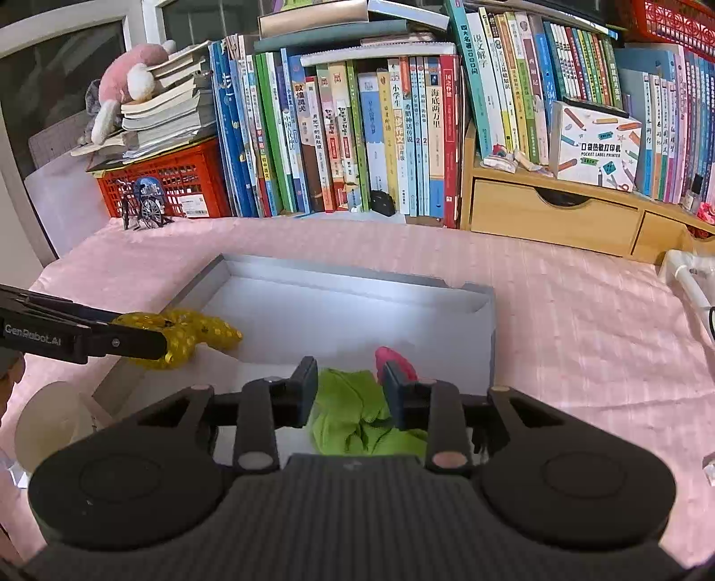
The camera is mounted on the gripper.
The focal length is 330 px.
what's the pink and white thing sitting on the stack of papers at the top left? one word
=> Plushie
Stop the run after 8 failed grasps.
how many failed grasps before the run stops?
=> The run stops after 8 failed grasps.
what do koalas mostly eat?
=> Eucalyptus leaves
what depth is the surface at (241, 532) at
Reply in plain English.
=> Seen from the camera, the surface at (241, 532) lies at a depth of 0.037 m.
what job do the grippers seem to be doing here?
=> Handling cloth items at a grey tray
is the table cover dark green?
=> No, it's pale pink
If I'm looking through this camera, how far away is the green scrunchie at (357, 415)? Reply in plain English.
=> From the lens, the green scrunchie at (357, 415) is about 0.180 m away.
